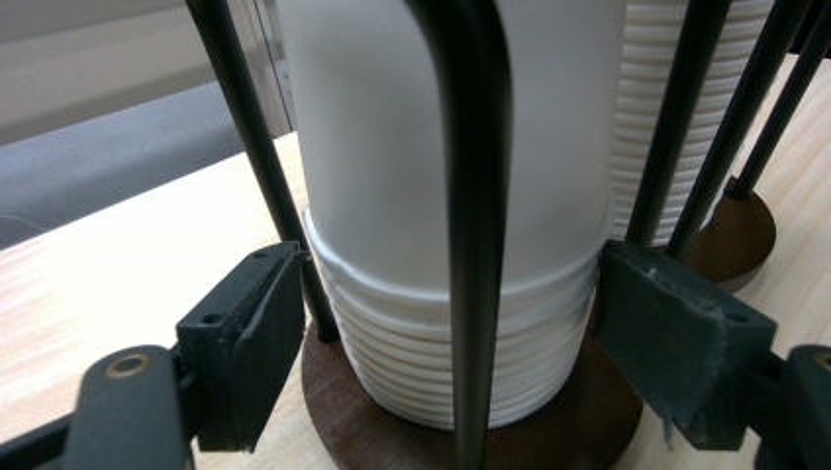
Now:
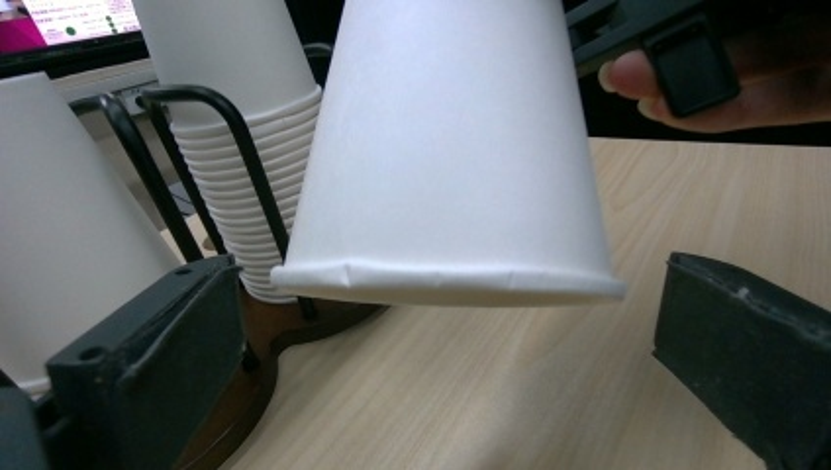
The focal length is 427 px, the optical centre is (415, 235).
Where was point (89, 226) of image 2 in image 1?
[606, 78]
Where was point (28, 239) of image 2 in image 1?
[552, 83]
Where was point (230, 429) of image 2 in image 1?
[622, 436]
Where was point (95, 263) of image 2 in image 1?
[588, 152]
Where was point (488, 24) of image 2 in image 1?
out of view
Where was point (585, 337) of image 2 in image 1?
out of view
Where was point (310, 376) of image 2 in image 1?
hidden
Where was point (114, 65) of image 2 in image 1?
out of view
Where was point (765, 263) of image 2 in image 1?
out of view
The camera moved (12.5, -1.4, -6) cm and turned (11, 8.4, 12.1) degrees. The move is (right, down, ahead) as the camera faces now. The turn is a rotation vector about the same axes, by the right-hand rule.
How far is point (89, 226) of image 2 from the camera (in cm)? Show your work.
Match in image 1: (606, 78)
Lens distortion: small
With the camera's turn undone = (606, 78) rotated by (-11, -8.4, -12.1) degrees = (503, 144)
Disparity in x = 503 - 89 = 414 px
Pixels from centre = 503 - 415 = 88 px
Depth = (focal length · move right - pixels from centre · move ahead) / disparity = (427 · 12.5 - 88 · (-6)) / 414 = (5337.5 - (-528)) / 414 = 5865.5 / 414 = 14.2 cm
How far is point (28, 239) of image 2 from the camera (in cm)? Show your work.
Match in image 1: (552, 83)
Lens distortion: small
With the camera's turn undone = (552, 83) rotated by (-11, -8.4, -12.1) degrees = (457, 156)
Disparity in x = 457 - 28 = 429 px
Pixels from centre = 457 - 415 = 42 px
Depth = (focal length · move right - pixels from centre · move ahead) / disparity = (427 · 12.5 - 42 · (-6)) / 429 = (5337.5 - (-252)) / 429 = 5589.5 / 429 = 13.0 cm
